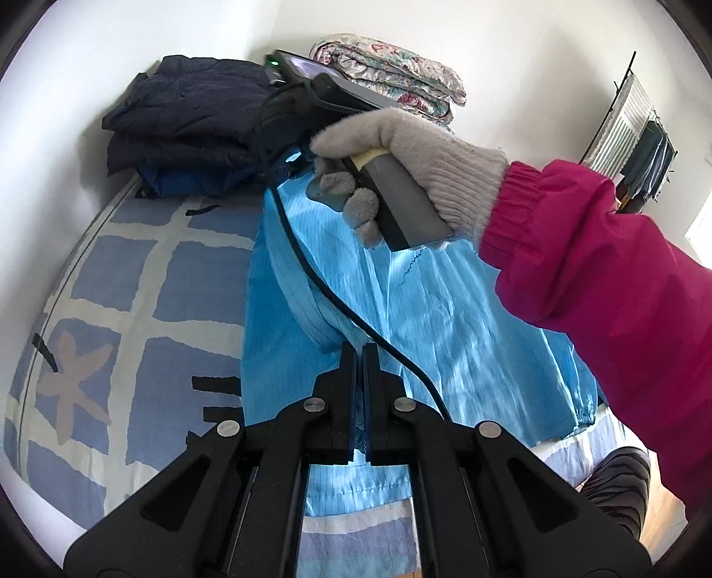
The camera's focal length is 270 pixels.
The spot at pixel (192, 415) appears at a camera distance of 0.180 m.
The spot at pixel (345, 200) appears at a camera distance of 0.166 m.
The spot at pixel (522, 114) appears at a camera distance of 1.367 m.
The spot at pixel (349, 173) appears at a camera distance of 0.159 m.
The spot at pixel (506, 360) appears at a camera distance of 0.289 m.
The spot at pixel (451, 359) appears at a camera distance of 0.277 m.
